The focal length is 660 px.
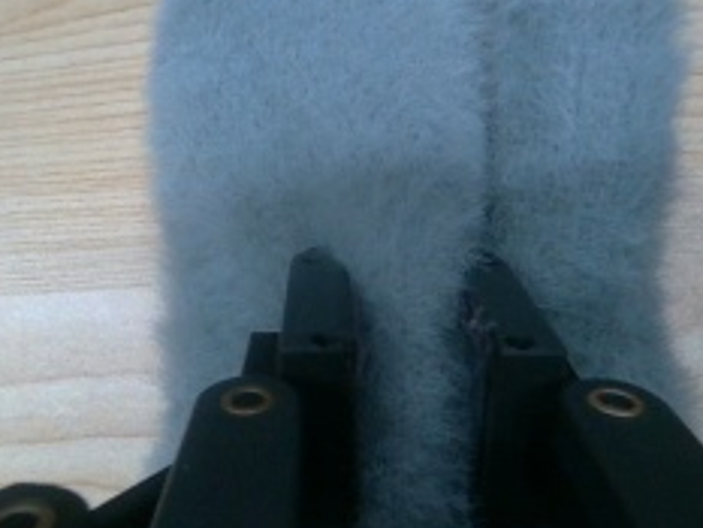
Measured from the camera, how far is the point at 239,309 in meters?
0.101

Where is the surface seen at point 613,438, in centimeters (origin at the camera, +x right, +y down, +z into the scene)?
(2.6, 1.7, 6.5)

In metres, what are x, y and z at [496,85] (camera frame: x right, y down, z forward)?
(0.026, -0.032, 0.120)

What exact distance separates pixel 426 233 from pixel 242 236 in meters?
0.030

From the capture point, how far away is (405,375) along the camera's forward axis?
0.091 metres

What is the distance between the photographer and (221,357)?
0.100m

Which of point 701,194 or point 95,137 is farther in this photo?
point 95,137

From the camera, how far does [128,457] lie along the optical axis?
0.117 m

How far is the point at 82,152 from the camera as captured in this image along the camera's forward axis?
152 mm

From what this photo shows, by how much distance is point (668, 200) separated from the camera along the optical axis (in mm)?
123

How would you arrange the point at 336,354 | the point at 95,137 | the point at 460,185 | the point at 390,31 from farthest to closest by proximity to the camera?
1. the point at 95,137
2. the point at 390,31
3. the point at 460,185
4. the point at 336,354

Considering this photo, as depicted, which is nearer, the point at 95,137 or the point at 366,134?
the point at 366,134

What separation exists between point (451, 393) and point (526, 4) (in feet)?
0.262

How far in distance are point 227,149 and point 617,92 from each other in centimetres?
7.2

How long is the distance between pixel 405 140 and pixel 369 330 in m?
0.036

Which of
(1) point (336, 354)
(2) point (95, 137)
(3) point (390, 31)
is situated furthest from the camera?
(2) point (95, 137)

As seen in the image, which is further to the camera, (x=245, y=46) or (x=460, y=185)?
(x=245, y=46)

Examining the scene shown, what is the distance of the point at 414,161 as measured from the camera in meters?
0.109

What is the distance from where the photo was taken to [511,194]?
107 millimetres

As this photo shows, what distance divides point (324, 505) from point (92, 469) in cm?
6.1

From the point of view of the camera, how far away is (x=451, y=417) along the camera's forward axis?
3.46 inches

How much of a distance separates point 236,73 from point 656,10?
87 millimetres

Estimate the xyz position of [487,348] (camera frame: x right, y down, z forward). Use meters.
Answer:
(0.016, 0.010, 0.078)
